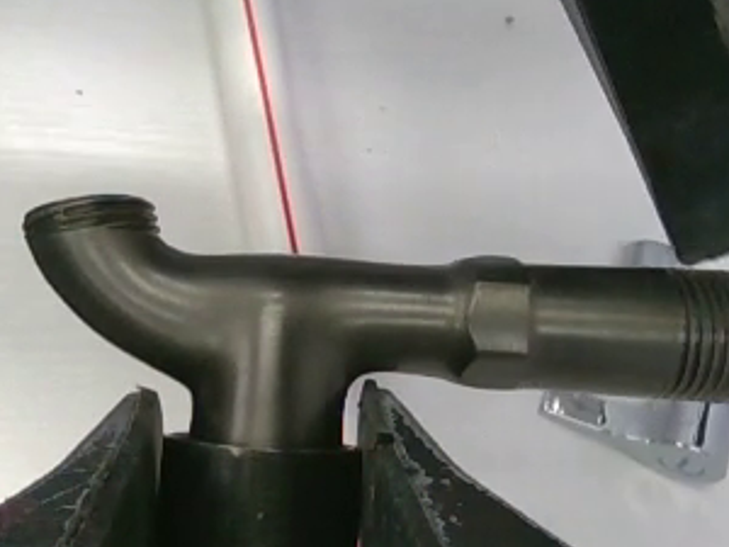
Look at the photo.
Operator: Order the surface at column 302, row 543 and the surface at column 59, row 57 by distance to the camera: which is closest?
Robot: the surface at column 302, row 543
Operator: How far back from the surface at column 44, row 212 is the surface at column 409, row 188 along the optical axis (metres)?
Robot: 0.24 m
Operator: which one is more distant the surface at column 37, row 183 or the surface at column 722, row 137
Robot: the surface at column 37, row 183
Operator: Estimate how far from the lens the surface at column 253, row 465 is. I need it in metres.
Robot: 0.13 m
Operator: The surface at column 722, row 137 and the surface at column 37, row 183: distance (metres)?
Robot: 0.24 m
Operator: Find the distance between the surface at column 409, row 188 and the surface at column 44, row 212. I need it in metres.
Robot: 0.25 m
